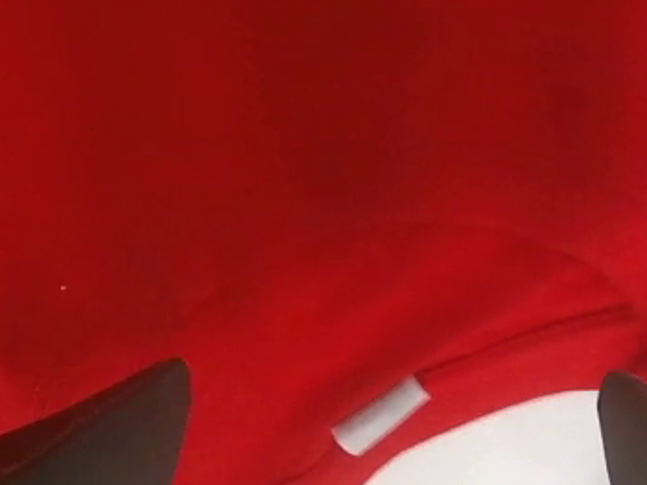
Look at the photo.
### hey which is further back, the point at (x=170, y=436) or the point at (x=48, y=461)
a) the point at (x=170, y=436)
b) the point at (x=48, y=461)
a)

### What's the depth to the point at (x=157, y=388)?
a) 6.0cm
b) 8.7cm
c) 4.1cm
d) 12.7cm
d)

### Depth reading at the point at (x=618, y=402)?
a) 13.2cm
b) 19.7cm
a)

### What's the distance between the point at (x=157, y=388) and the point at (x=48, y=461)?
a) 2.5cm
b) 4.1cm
b)

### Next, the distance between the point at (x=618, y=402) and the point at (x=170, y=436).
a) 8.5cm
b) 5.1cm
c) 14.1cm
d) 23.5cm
a)

